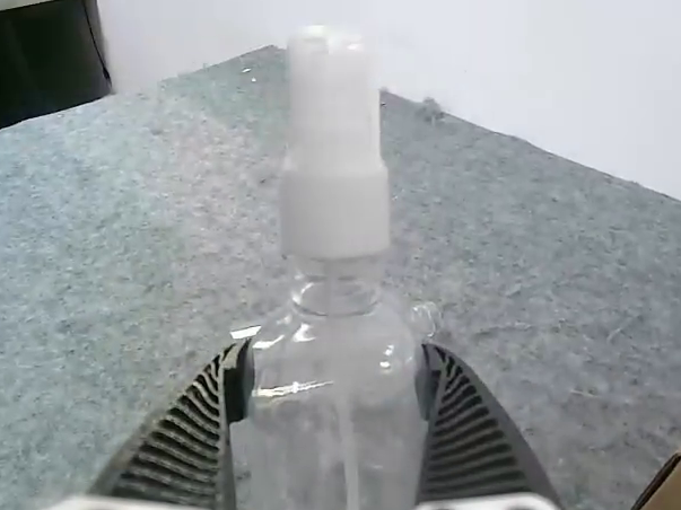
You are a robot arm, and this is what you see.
**Tell me whether the spot at (12, 455) is closer to the camera than the spot at (428, 12).
Options: Yes | No**
Yes

**which one closer to camera, the spot at (438, 96) or the spot at (516, 368)?
Options: the spot at (438, 96) | the spot at (516, 368)**
the spot at (516, 368)

**Distance of the spot at (235, 179) from the lens?
Options: 833 mm | 497 mm**
497 mm

**How far back from the lens is the spot at (104, 177)?
Options: 1731 mm | 510 mm | 1152 mm | 767 mm**
510 mm

**Judging from the image, how far is the spot at (172, 223) from the spot at (12, 455)?
Options: 100 mm | 213 mm | 966 mm | 454 mm**
213 mm

**Tell me the distance from the viewpoint to the spot at (172, 223).
Options: 888 mm | 453 mm**
453 mm

